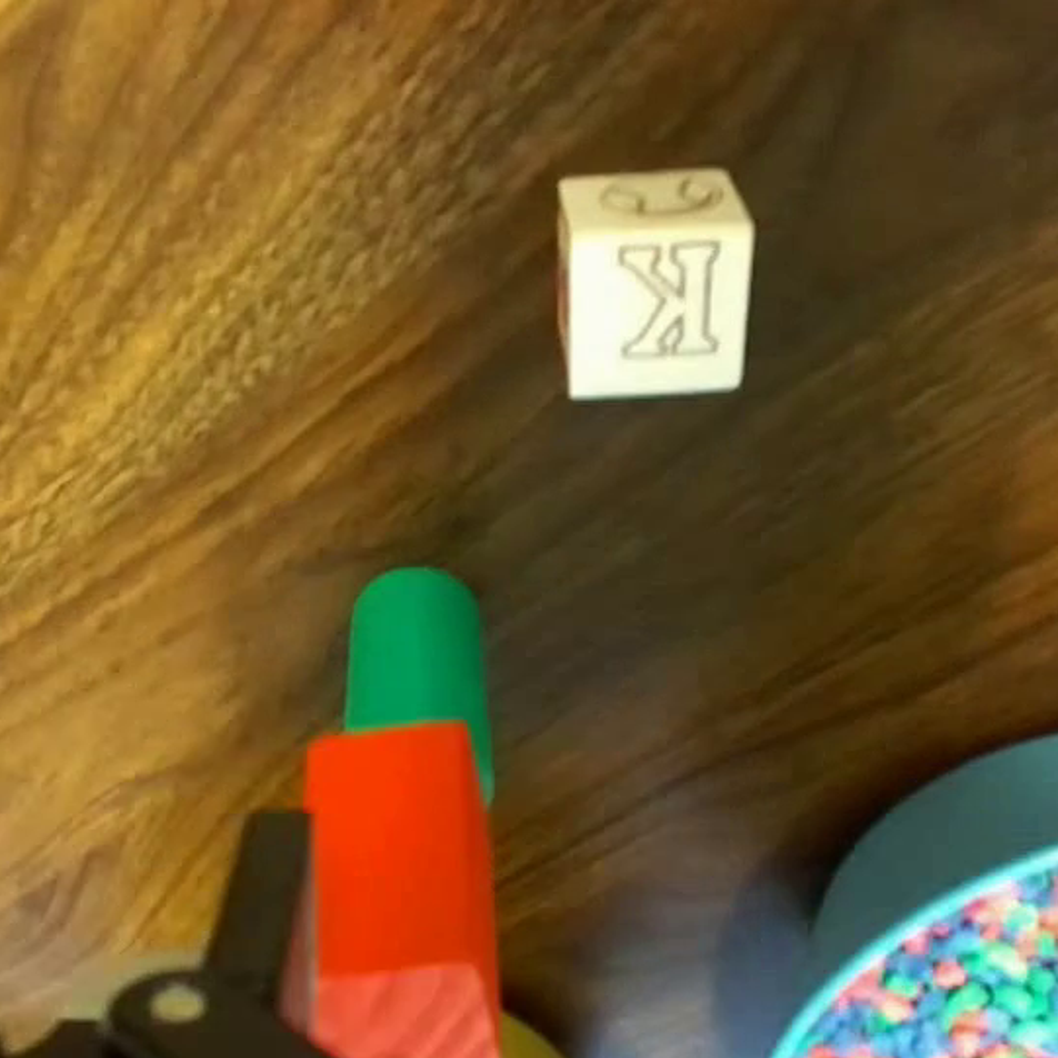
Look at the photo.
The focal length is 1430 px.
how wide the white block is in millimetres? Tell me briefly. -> Something like 32 millimetres.
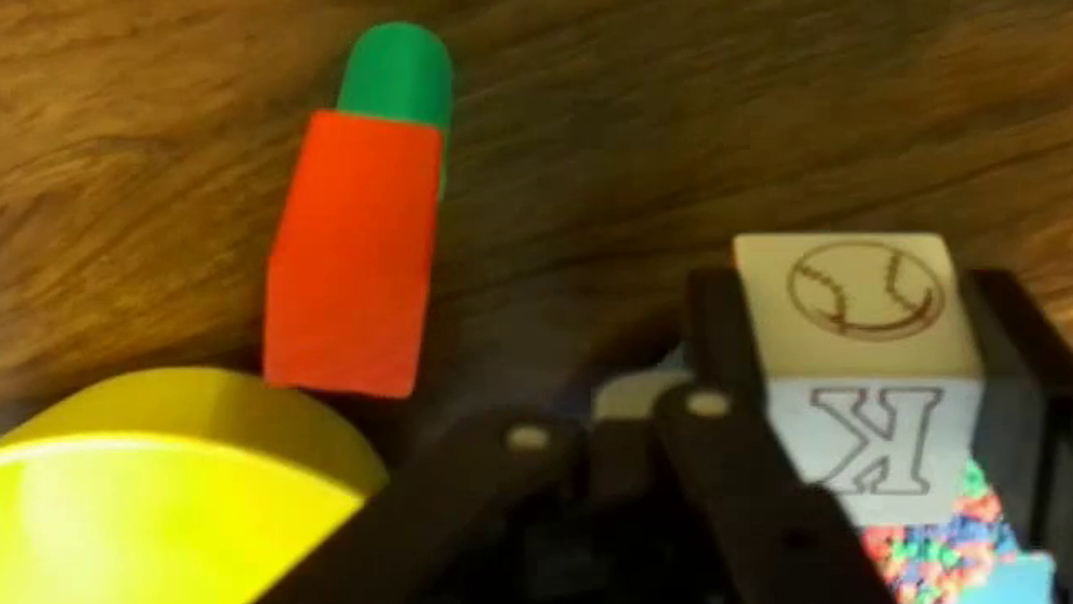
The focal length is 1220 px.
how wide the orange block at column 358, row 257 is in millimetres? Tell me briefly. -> Something like 30 millimetres.
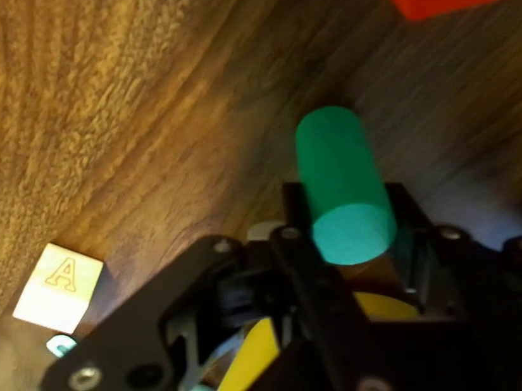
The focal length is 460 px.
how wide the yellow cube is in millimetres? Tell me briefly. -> Something like 32 millimetres.
